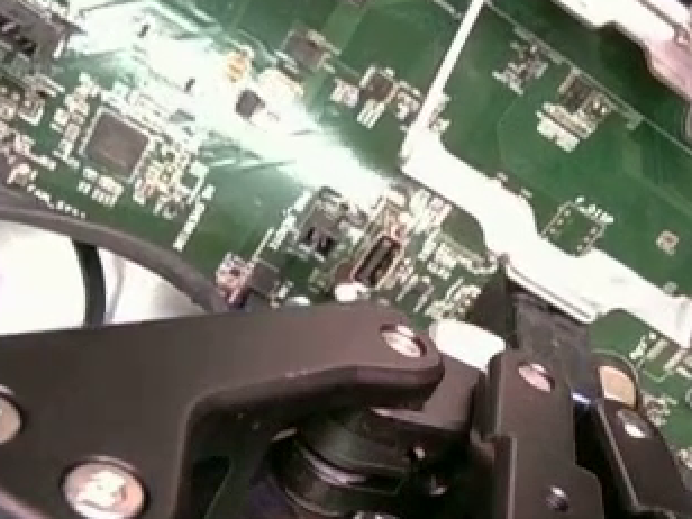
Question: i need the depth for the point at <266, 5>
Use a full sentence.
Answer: In this image, the depth of the point at <266, 5> is roughly 0.183 meters.

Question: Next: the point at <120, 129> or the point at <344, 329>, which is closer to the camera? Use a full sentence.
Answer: Of the point at <120, 129> and the point at <344, 329>, the shallower in depth is the point at <344, 329>.

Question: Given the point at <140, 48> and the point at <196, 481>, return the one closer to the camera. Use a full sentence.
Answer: The point at <140, 48> and the point at <196, 481> differ in depth, and the closer of them is the point at <196, 481>.

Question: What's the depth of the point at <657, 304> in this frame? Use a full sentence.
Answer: Looking through the camera, the point at <657, 304> is about 0.198 meters away.

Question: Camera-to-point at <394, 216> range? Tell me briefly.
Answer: The point at <394, 216> sits 0.199 meters from the camera.

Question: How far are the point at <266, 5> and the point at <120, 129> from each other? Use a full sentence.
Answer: Between the point at <266, 5> and the point at <120, 129>, the distance is 0.041 meters.

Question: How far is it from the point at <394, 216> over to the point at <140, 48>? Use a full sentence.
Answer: As the crow flies, the point at <394, 216> to the point at <140, 48> is 0.061 meters.

